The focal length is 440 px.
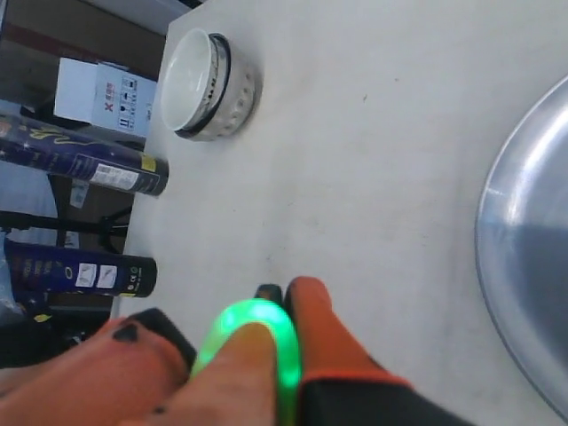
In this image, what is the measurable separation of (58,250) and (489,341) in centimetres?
49.0

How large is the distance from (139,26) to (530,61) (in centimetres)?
175.2

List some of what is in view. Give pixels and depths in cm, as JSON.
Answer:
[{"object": "small white ceramic bowl", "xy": [209, 83], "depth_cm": 49.2}, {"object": "white box", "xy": [98, 92], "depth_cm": 149.6}, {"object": "stick", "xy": [269, 292], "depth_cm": 11.2}, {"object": "plate", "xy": [524, 256], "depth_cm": 28.9}]

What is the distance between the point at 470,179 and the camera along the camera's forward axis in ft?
1.09

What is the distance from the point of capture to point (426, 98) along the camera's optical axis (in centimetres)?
37.3

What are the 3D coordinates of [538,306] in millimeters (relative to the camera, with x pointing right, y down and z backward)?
(162, 70, -279)

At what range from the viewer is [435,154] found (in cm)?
35.6

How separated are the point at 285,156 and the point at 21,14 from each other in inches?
60.05

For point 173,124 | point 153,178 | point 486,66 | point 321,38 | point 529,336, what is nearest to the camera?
point 529,336

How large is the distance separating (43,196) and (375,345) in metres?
1.75

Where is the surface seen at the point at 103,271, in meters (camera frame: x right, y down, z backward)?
(-0.238, 0.101, -0.585)

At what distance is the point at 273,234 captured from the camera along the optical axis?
48.3 cm

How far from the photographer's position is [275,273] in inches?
18.45

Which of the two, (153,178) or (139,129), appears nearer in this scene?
(153,178)

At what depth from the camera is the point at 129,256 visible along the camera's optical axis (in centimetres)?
64.4

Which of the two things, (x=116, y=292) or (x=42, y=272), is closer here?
(x=42, y=272)

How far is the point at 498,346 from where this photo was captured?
0.971 feet

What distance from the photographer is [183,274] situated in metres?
0.61
